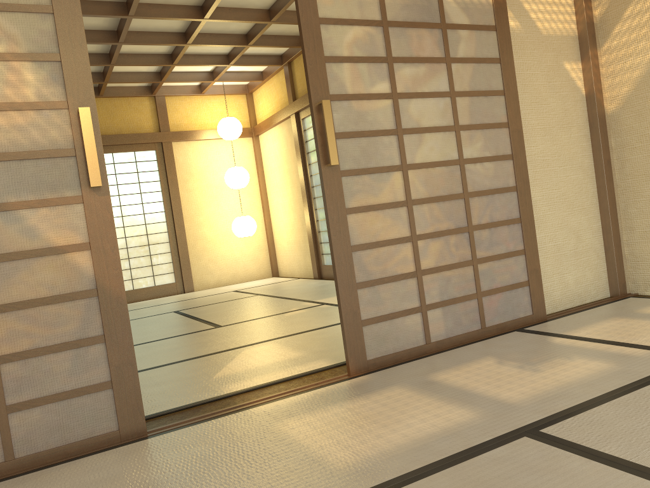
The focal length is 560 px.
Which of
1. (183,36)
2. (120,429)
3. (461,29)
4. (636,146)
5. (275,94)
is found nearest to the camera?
(120,429)

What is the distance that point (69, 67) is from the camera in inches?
84.2

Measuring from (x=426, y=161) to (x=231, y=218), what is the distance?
19.9 ft

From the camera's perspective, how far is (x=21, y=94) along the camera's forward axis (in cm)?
207

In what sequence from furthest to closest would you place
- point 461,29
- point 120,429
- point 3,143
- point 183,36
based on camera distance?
1. point 183,36
2. point 461,29
3. point 120,429
4. point 3,143

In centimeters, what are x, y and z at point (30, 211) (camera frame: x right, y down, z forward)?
(-108, -12, 207)

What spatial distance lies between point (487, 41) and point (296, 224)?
515cm

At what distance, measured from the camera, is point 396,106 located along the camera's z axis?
9.26 ft

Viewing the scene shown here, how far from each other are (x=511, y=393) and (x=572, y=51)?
247 centimetres

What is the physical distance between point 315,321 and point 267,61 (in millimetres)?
4417

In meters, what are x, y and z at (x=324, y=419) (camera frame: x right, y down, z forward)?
(0.00, 0.66, 2.11)

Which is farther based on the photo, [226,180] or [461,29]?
[226,180]

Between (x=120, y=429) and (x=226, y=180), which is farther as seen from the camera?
(x=226, y=180)

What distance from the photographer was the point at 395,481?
154cm

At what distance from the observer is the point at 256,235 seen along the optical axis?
29.0 feet

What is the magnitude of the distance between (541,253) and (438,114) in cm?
112

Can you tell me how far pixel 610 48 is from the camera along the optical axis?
11.6ft

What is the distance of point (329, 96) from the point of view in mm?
2645

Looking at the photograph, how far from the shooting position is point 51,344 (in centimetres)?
209

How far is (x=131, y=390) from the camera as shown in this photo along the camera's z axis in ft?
7.23

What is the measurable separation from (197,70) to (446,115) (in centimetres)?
554

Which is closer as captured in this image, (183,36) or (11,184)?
(11,184)

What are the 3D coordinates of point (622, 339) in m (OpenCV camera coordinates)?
(1.38, 0.44, 2.60)
